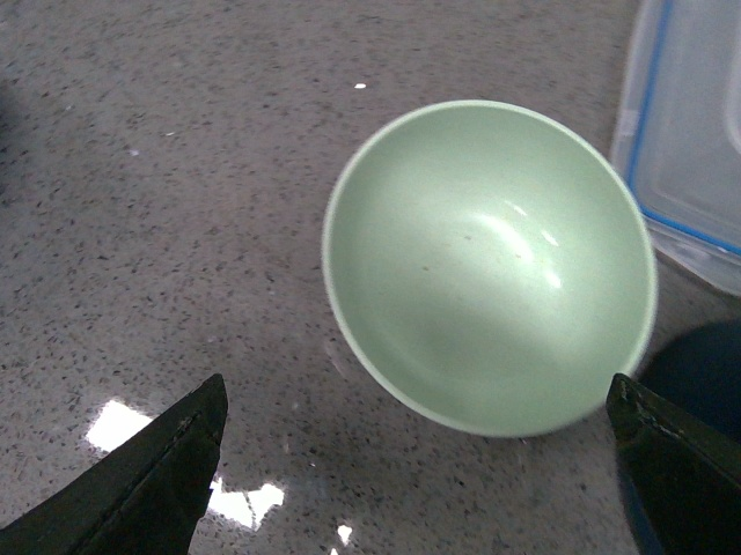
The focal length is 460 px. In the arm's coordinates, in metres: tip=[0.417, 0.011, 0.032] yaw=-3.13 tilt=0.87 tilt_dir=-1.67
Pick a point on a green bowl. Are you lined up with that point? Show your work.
Green bowl: at (490, 265)
Going straight down, the gripper lands at: (353, 416)
Offset right in the image ~ 0.062 m
Offset up in the image ~ 0.070 m
Image right, in the arm's axes = (cos(yaw), sin(yaw)) = (cos(-3.13), sin(-3.13)) = (-1.000, -0.012)
Image up, in the arm's axes = (-sin(yaw), cos(yaw)) = (0.012, -1.000)
Move = offset right * image right + offset up * image up = 0.062 * (-1.000, -0.012) + 0.070 * (0.012, -1.000) = (-0.061, -0.071) m
Goal = tip + move = (0.417, 0.011) + (-0.061, -0.071) = (0.356, -0.060) m
Length of the move = sqrt((-0.061)**2 + (-0.071)**2) = 0.094 m
Lined up (within 0.02 m)? 0.094 >= 0.02, so no
